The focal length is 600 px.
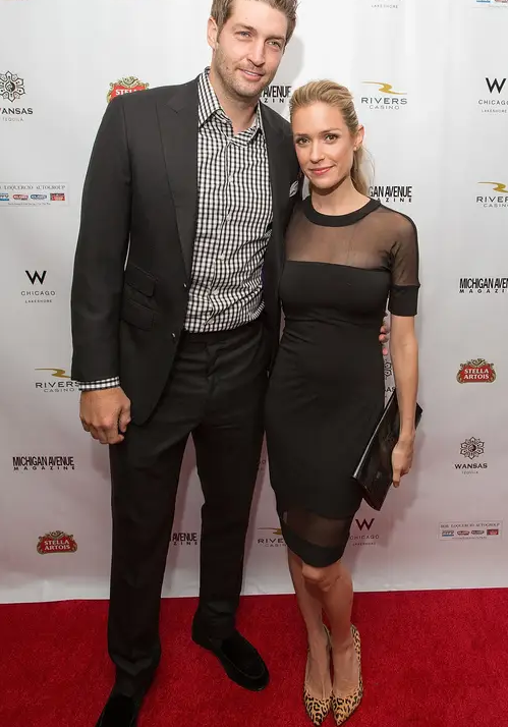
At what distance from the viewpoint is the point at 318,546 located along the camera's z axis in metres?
1.97

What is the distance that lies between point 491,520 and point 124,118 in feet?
8.16

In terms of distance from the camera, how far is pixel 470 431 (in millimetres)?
2840

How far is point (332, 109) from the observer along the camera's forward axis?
69.5 inches

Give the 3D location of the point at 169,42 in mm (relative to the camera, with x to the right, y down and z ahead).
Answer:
(-327, -1245, 2327)

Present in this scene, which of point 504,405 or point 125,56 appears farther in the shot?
point 504,405

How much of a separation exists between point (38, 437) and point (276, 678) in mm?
1460

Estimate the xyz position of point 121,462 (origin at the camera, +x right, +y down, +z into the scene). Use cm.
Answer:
(-44, 33, 203)

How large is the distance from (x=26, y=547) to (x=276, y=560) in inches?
47.5

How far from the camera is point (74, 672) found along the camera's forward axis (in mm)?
2414

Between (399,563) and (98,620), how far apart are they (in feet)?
4.82

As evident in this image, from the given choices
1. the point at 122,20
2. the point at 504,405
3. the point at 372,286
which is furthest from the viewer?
the point at 504,405

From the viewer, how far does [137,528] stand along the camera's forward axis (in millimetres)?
2076

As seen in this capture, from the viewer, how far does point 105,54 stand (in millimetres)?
2333

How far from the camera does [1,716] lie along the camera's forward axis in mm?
2212

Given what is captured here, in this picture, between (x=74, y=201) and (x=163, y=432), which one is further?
(x=74, y=201)

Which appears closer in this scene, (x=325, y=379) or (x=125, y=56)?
(x=325, y=379)

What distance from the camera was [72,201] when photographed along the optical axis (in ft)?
8.09

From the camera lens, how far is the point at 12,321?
2.62 metres

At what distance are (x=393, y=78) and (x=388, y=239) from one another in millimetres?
968

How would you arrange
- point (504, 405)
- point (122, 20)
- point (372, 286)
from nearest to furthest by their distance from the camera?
point (372, 286) → point (122, 20) → point (504, 405)

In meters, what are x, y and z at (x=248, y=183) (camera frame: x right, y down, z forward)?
(-0.02, -0.57, 1.90)

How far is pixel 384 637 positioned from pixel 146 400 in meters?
1.55
